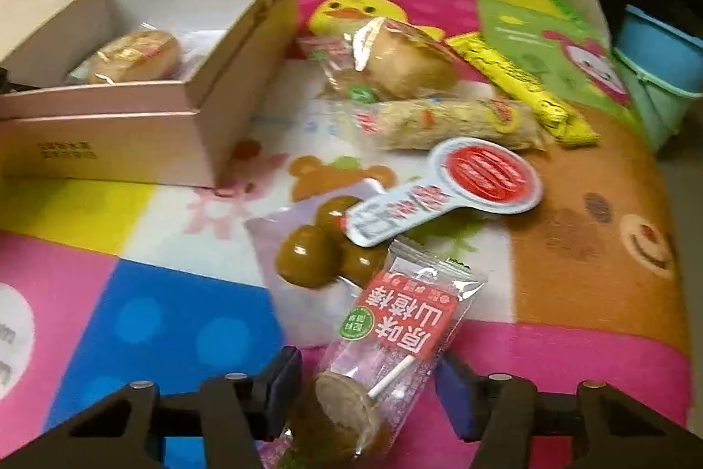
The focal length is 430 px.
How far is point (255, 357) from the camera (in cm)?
16.6
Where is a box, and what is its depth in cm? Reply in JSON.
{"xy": [141, 131], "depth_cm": 18.5}
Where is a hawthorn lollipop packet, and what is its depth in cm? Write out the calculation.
Position in the image: (349, 413)
Endpoints: (327, 347), (415, 402)
Apparent size = sqrt((415 - 327)**2 + (402 - 347)**2) = 104 px
True size ~ 3.7 cm
Depth = focal length * true size / apparent size = 430 * 3.7 / 104 = 15.3 cm
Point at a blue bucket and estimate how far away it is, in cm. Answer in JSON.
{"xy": [660, 48], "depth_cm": 78.0}
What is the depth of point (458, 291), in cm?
16.2
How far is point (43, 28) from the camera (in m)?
0.23
